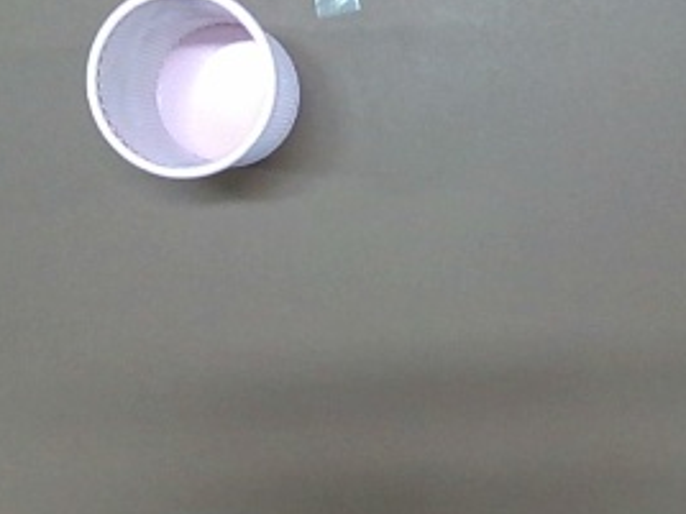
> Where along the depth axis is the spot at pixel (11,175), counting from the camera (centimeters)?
57.8 cm.
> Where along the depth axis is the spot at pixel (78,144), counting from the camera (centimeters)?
57.3 cm.
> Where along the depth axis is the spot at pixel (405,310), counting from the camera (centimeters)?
56.4 cm.
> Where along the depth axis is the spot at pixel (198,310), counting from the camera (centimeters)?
57.6 cm.
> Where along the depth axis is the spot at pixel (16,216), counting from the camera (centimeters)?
58.1 cm.
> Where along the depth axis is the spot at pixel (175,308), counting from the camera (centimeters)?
57.8 cm.
